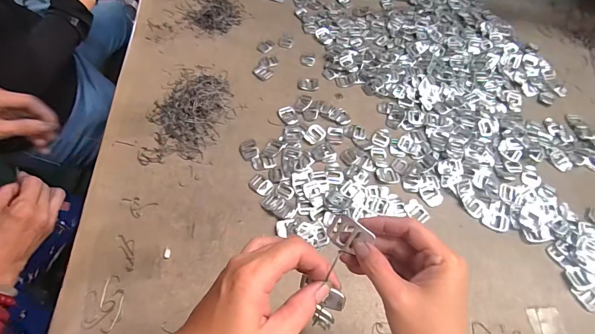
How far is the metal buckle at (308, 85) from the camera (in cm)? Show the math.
Edge pixels: (297, 85), (318, 85)
Physical size ~ 4.1 cm
Size in pixels = 318 - 297 = 21 px
Focal length ~ 350 px
Distance = focal length * physical size / size in pixels = 350 * 4.1 / 21 = 68.3 cm
